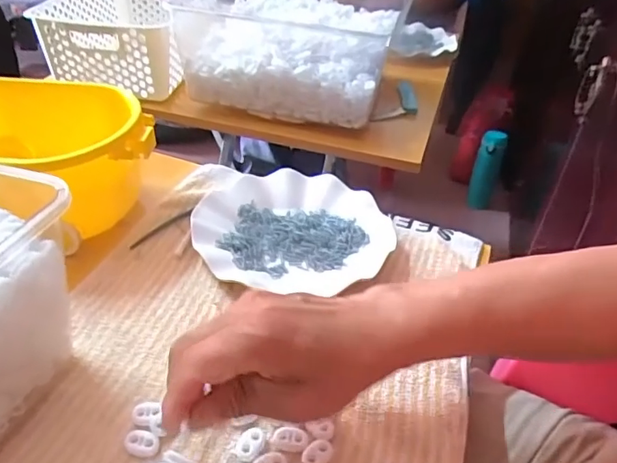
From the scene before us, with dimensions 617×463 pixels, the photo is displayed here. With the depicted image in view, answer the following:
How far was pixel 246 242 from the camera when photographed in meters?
0.475

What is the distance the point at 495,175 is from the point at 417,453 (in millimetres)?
1190

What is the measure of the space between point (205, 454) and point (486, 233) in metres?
1.287

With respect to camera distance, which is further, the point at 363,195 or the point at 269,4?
the point at 269,4

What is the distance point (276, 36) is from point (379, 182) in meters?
0.824

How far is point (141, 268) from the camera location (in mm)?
456

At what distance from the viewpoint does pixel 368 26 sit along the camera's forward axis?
2.469ft

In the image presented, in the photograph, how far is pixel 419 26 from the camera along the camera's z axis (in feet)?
3.347

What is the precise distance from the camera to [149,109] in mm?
734

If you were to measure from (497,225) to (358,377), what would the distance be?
4.230 ft

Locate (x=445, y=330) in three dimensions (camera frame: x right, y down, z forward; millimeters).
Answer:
(85, 61, 318)

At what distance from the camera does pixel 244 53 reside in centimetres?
65.4

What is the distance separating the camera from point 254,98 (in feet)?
2.245

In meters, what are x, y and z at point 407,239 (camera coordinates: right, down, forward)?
(0.099, 0.008, 0.512)

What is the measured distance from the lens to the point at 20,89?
0.507 meters

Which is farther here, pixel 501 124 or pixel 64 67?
pixel 501 124

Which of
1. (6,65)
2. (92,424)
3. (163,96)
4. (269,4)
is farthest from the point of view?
(6,65)

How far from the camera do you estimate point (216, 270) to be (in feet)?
1.412

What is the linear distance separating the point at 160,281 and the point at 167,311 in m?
0.037

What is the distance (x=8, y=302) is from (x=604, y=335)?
0.373 metres

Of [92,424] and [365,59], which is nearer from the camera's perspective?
[92,424]

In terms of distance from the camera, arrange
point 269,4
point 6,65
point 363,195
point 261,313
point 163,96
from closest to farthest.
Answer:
point 261,313, point 363,195, point 163,96, point 269,4, point 6,65

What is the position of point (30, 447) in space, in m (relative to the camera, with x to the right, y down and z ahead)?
(-0.178, 0.139, 0.320)
